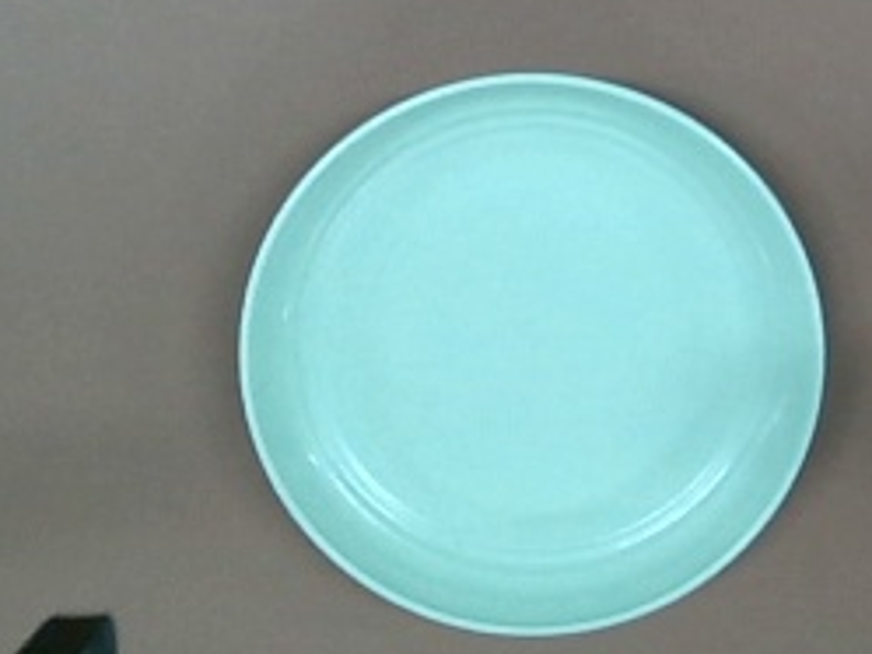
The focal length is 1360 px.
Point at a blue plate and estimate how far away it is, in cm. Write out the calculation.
Position in the image: (534, 340)
Edge pixels: (239, 353), (824, 353)
Apparent size = 824 - 239 = 585 px
Real size ≈ 19.9 cm
Depth = focal length * real size / apparent size = 1360 * 19.9 / 585 = 46.3 cm
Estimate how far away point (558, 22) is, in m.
0.467
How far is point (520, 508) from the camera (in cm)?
48.9
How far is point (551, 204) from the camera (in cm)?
47.3
